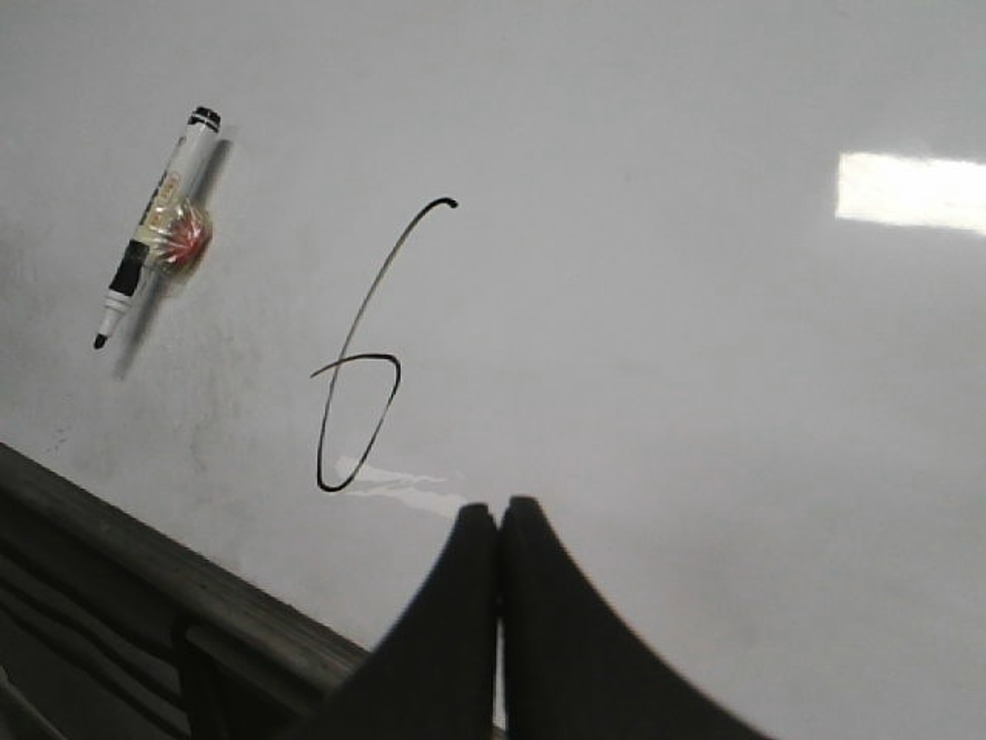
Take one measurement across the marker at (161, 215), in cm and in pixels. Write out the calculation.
Actual size ≈ 14.2 cm
Edge pixels: (97, 349), (212, 111)
Apparent size = √((212 − 97)² + (349 − 111)²) = 264 px
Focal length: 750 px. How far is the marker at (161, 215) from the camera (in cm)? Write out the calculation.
Distance = focal length × actual size / apparent size = 750 × 14.2 / 264 = 40.3 cm
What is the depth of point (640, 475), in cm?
26.0
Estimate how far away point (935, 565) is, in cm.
21.3
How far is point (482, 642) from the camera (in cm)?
7.7
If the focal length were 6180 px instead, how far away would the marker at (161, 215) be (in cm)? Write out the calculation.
Distance = focal length × actual size / apparent size = 6180 × 14.2 / 264 = 332.4 cm
